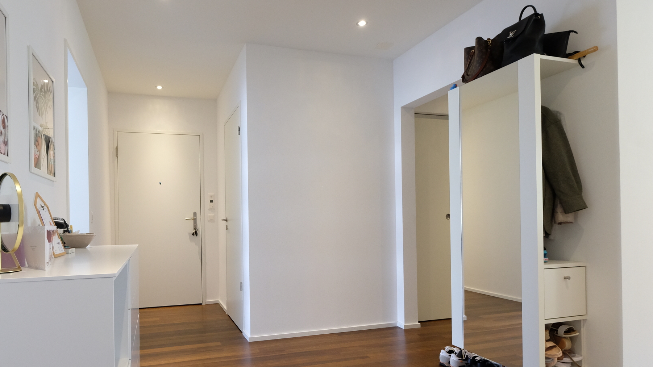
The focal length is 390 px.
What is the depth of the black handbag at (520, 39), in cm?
210.0
